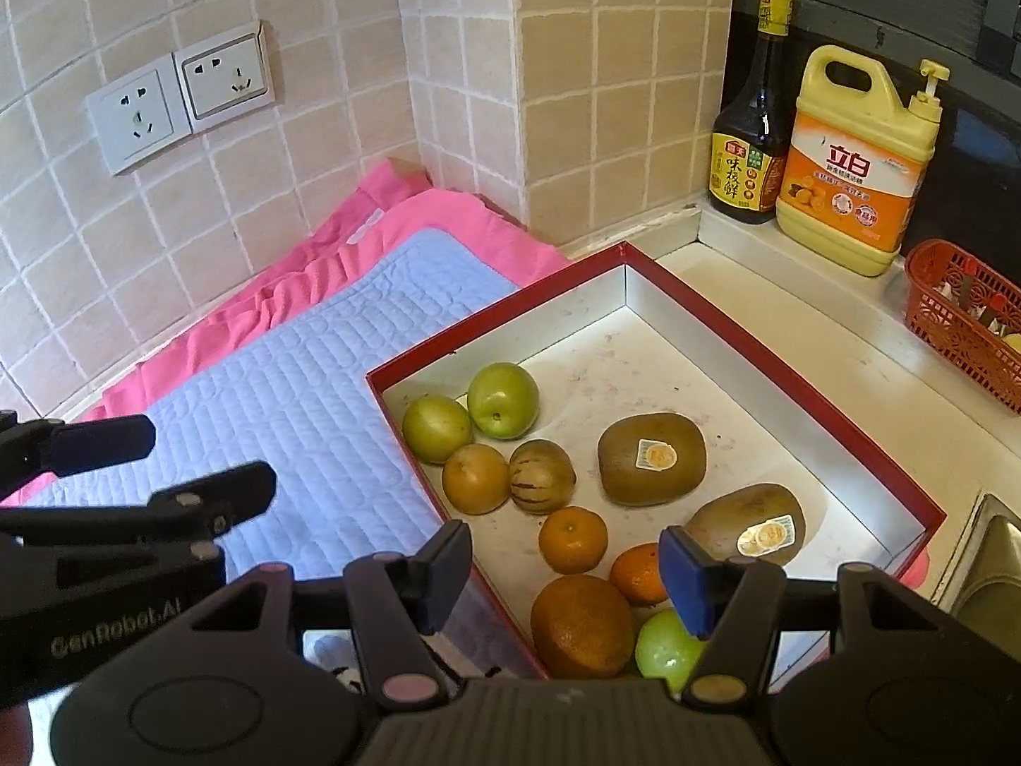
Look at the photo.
Which side of the yellow detergent jug, left or right in the camera view, faces away from the large orange at x=582, y=625? Answer in JSON.

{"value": "right"}

Which side of the striped fruit at x=541, y=476, right or left in the camera view, faces away from the yellow detergent jug? Answer in JSON.

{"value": "left"}

Measuring in pixels up from the bottom edge of the photo, is the large orange at x=582, y=625 at a lesser height than the striped fruit at x=541, y=476? Answer in JSON.

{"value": "yes"}

If the striped fruit at x=541, y=476 and the dark sauce bottle at x=751, y=141 traded places, would the striped fruit at x=541, y=476 then be on the left or right of the dark sauce bottle at x=751, y=141 in the photo? Answer in JSON.

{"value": "right"}

Turn the picture a full 360 degrees. Is the dark sauce bottle at x=751, y=141 now to the left or right of the large orange at x=582, y=625? Answer in JSON.

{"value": "right"}

From which side should air be blown at the red basket at x=988, y=325 to move it toward the photo's middle, right or left? Answer in JSON.

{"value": "right"}

